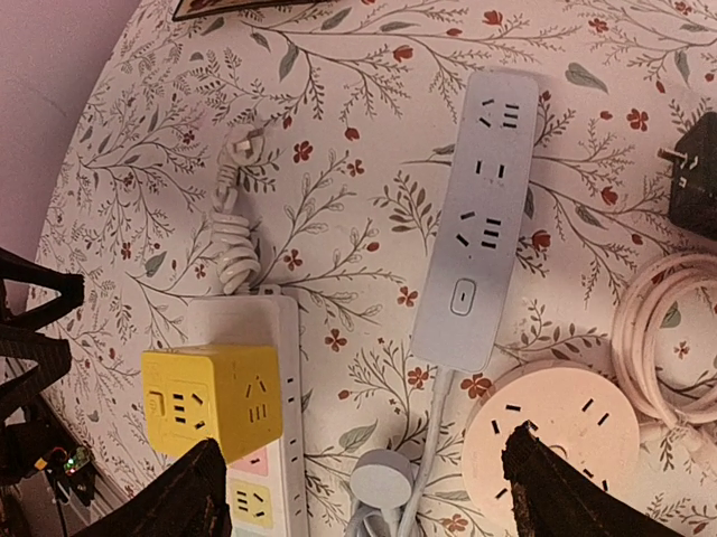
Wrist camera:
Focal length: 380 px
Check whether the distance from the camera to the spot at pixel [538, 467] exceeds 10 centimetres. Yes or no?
no
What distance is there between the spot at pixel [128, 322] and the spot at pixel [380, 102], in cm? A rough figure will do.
around 30 centimetres
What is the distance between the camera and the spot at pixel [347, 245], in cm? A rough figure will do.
around 25 centimetres
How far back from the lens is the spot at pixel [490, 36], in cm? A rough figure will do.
around 23 centimetres
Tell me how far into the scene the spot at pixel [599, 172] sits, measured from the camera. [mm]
around 198 millimetres
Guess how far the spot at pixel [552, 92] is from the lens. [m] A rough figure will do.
around 0.21 metres
